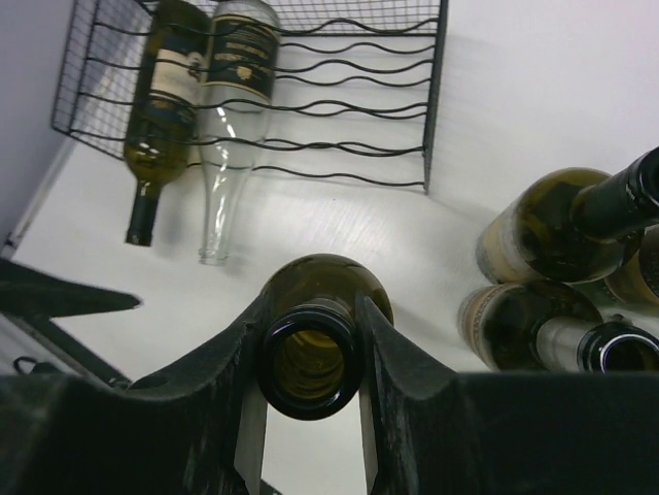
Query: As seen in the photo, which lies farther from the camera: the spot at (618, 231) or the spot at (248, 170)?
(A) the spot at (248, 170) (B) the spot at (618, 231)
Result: A
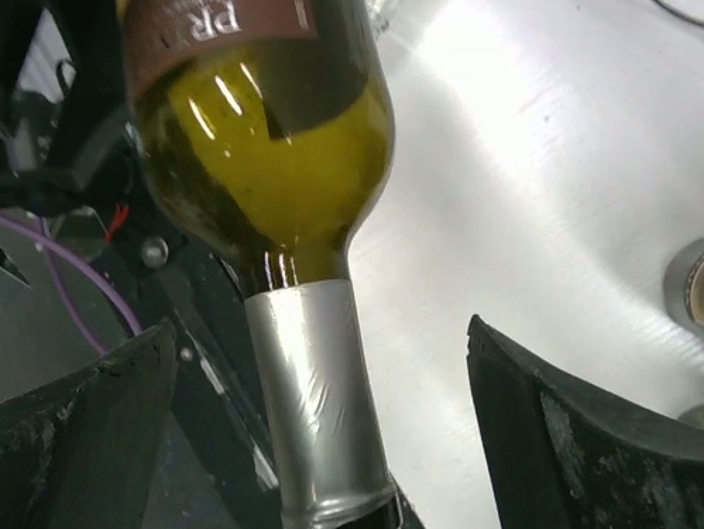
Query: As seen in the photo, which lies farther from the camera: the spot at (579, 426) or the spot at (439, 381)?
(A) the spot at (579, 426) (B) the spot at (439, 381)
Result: B
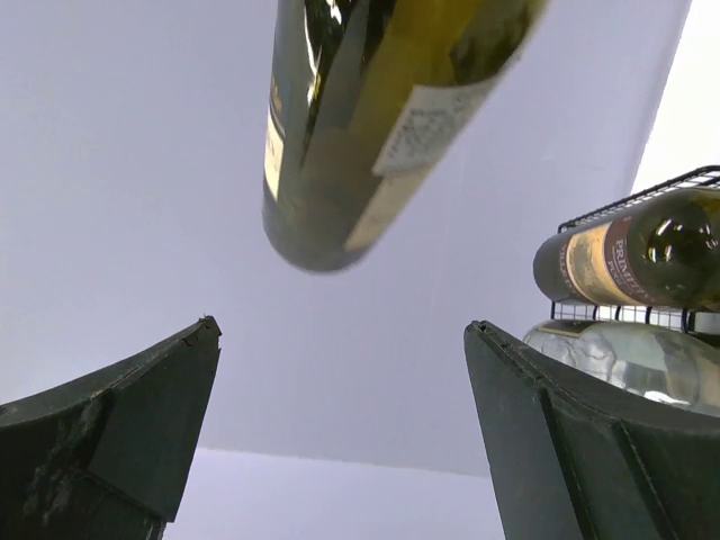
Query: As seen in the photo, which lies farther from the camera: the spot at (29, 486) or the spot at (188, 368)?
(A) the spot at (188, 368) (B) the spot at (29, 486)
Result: A
